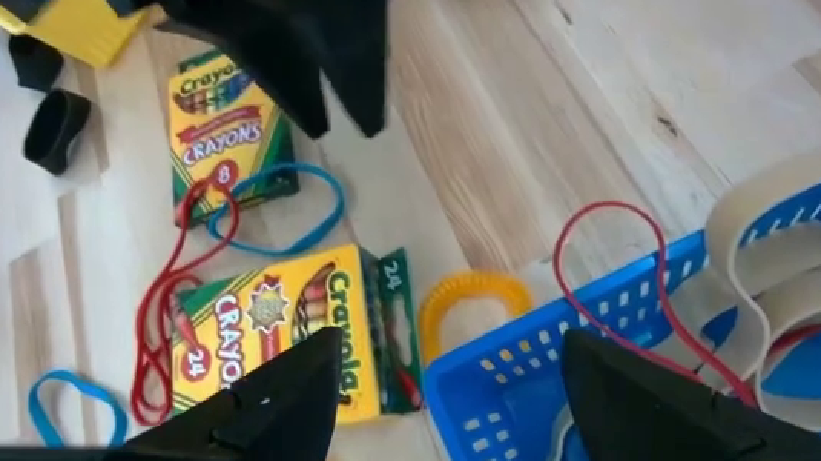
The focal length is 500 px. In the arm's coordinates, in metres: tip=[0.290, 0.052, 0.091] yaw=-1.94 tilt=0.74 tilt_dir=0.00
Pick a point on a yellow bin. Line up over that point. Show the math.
Yellow bin: pixel (75, 23)
Going straight down, the gripper lands at: (501, 379)
Gap right in the picture ≈ -0.251 m
Gap up in the picture ≈ 0.224 m
Picture right, in the arm's axes = (cos(yaw), sin(yaw)) = (cos(-1.94), sin(-1.94)) = (-0.361, -0.933)
Picture up, in the arm's axes = (-sin(yaw), cos(yaw)) = (0.933, -0.361)
Move = gap right · picture right + gap up · picture up = -0.251 · (-0.361, -0.933) + 0.224 · (0.933, -0.361) = (0.300, 0.153) m
New position = tip + move = (0.290, 0.052) + (0.300, 0.153) = (0.590, 0.205) m
Distance to move = √(0.300² + 0.153²) = 0.337 m
Already lined up (within 0.02 m)? 0.337 ≥ 0.02, so no
